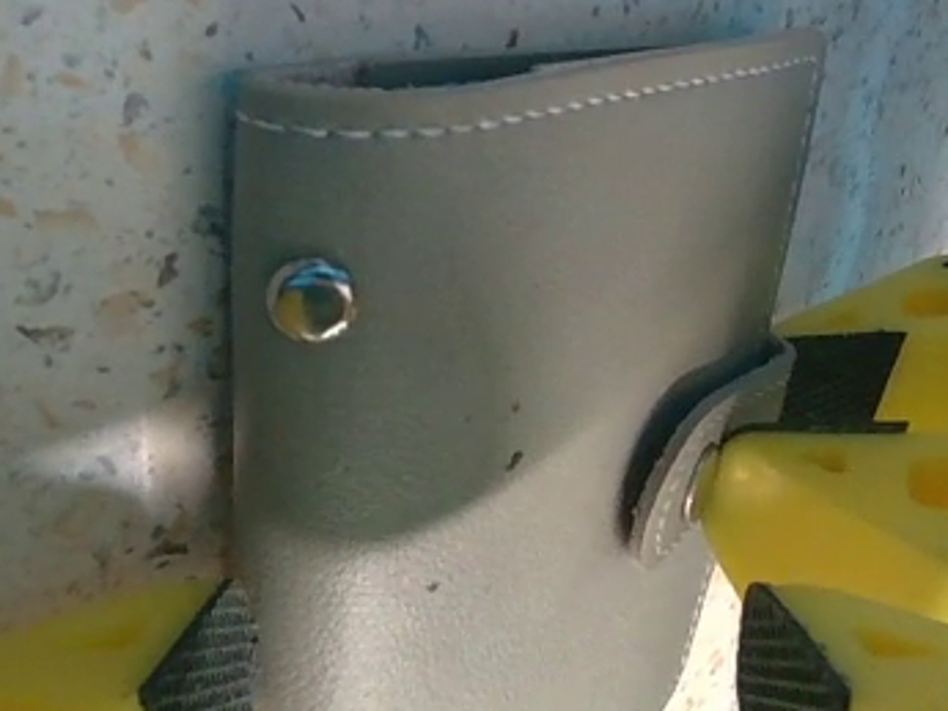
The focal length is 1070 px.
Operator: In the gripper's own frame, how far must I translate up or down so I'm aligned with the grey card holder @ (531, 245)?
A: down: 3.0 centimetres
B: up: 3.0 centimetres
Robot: B
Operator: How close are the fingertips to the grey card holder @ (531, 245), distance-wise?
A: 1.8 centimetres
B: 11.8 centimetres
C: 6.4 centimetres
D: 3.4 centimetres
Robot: D
